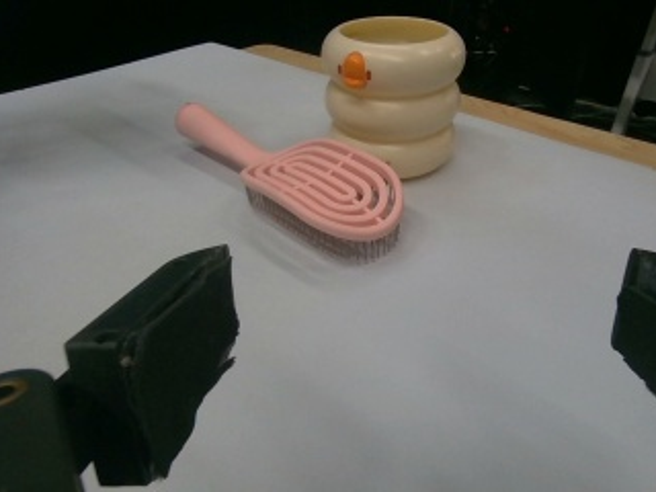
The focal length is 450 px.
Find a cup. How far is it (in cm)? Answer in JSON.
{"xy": [392, 56], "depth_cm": 28.3}
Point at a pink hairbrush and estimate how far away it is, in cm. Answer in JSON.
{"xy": [329, 189], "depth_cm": 27.7}
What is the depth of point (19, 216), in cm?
30.8
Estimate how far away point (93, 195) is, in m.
0.329
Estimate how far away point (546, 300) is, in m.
0.245
